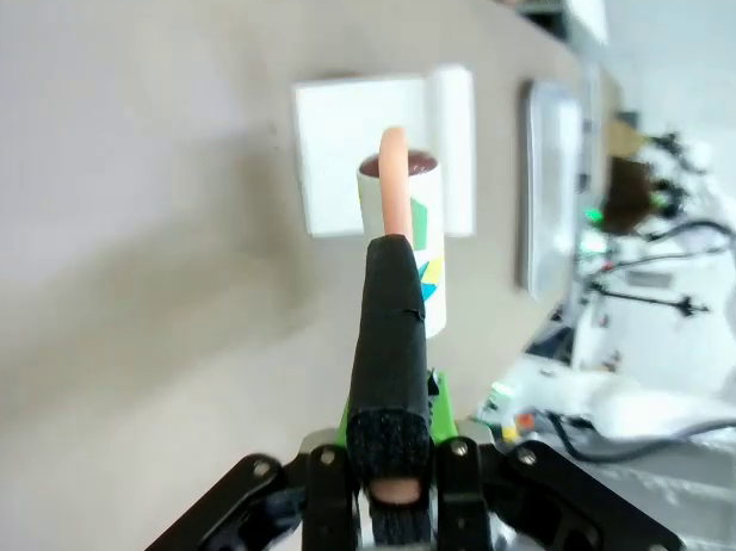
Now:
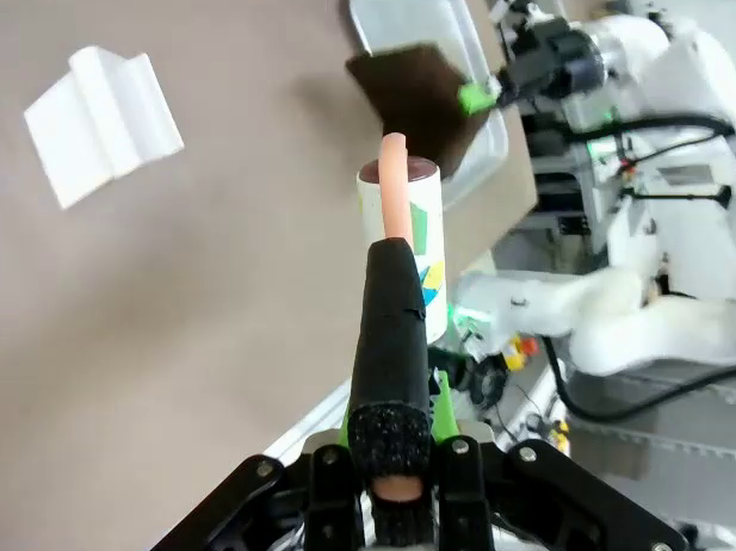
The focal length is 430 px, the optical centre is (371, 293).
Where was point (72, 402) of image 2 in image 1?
hidden
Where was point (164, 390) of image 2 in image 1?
hidden
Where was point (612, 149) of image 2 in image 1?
[602, 250]
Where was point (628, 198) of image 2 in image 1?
[593, 293]
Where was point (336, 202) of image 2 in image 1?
[483, 276]
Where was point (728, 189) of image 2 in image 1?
[688, 299]
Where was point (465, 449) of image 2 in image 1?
on the gripper
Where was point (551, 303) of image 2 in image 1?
[573, 388]
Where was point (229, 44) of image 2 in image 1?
hidden
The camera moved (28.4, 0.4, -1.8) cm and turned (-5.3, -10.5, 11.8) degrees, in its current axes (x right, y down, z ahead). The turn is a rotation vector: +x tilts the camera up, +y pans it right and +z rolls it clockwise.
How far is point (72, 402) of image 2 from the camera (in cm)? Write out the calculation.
Same point in image 1: hidden, so can't triangulate
Estimated depth ≈ 33.7 cm
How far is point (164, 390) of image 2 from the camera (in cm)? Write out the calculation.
Same point in image 1: hidden, so can't triangulate
Estimated depth ≈ 40.6 cm
